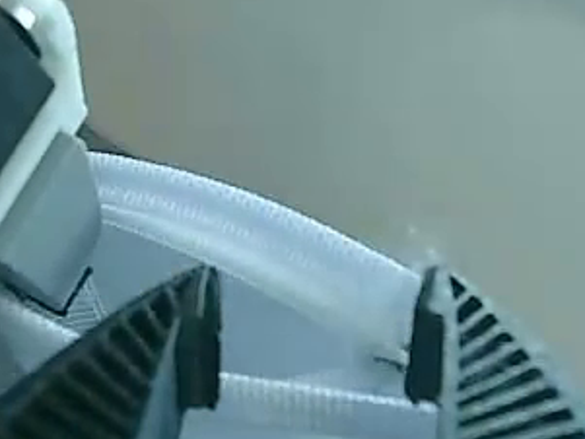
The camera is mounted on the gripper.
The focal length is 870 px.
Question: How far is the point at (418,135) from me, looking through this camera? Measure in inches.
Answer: 20.3 inches

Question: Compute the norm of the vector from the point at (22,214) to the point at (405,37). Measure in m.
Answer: 0.391 metres

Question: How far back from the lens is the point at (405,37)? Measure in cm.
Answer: 50.4 centimetres

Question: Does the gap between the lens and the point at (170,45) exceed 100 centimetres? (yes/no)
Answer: no

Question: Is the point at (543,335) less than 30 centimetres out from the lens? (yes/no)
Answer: no

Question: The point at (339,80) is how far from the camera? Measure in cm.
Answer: 54.0 centimetres

